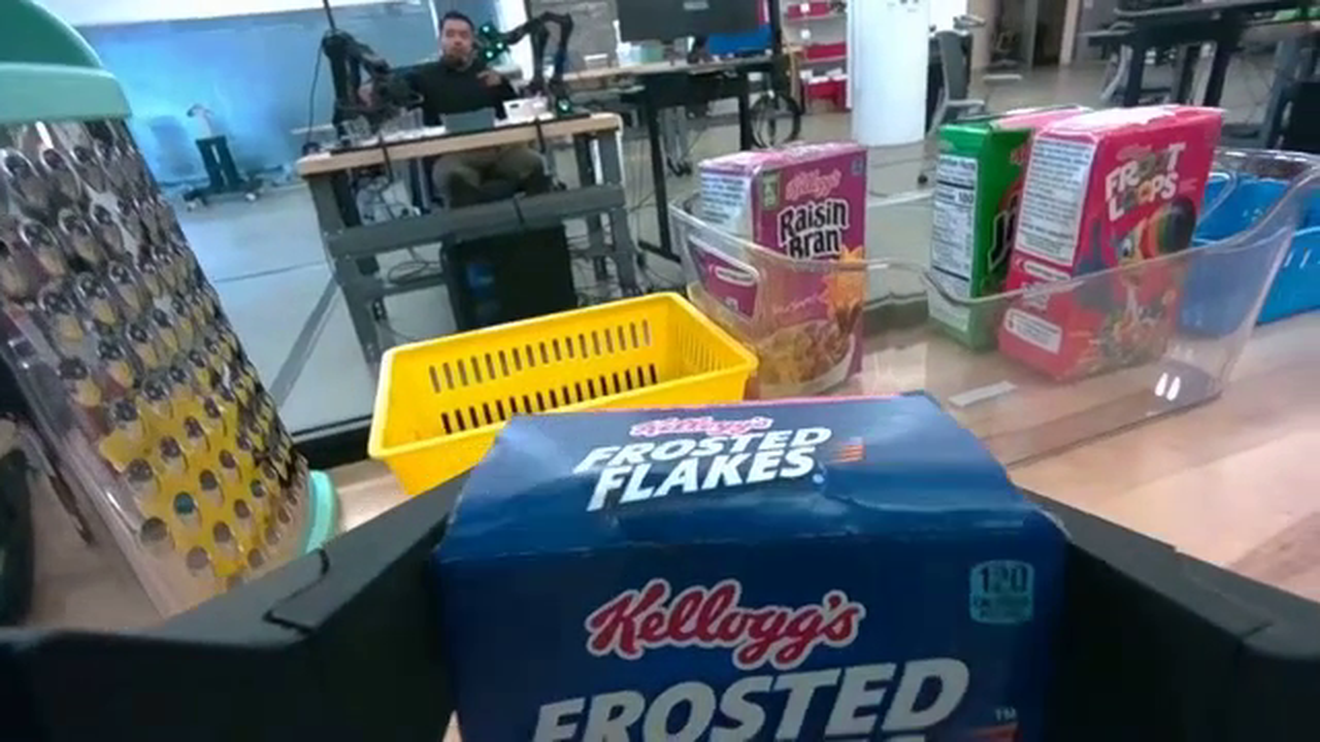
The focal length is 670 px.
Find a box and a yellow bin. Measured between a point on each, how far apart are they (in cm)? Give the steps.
Box: at (764, 569), depth ≈ 6.9 cm
Yellow bin: at (625, 353), depth ≈ 36.3 cm
Offset in the image plane ≈ 4.6 cm
Depth offset = 36.3 - 6.9 = 29.4 cm
Straight-line distance = sqrt(offset in the image plane^2 + depth offset^2) = sqrt(4.6^2 + 29.4^2) = 29.8 cm
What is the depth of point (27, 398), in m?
0.164
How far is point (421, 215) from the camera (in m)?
2.640
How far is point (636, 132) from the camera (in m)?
3.586
